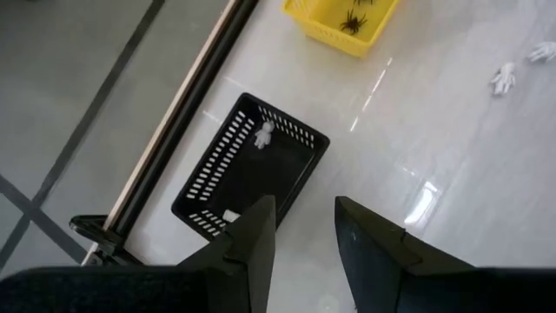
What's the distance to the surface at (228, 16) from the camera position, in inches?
The camera is 15.0 in from the surface at (228, 16).
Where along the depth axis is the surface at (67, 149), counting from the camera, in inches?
I'd estimate 59.1 in.
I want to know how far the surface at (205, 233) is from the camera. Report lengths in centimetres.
The camera is 29.4 cm from the surface at (205, 233).
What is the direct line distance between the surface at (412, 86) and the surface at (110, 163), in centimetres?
My estimate is 148.8 cm.
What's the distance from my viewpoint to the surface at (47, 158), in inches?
Depth: 60.1 in.
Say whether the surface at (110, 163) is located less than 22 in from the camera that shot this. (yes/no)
no
